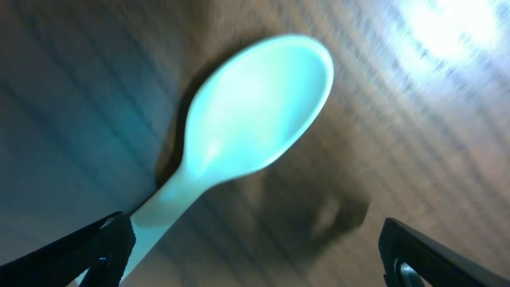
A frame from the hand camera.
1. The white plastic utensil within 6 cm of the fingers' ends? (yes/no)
yes
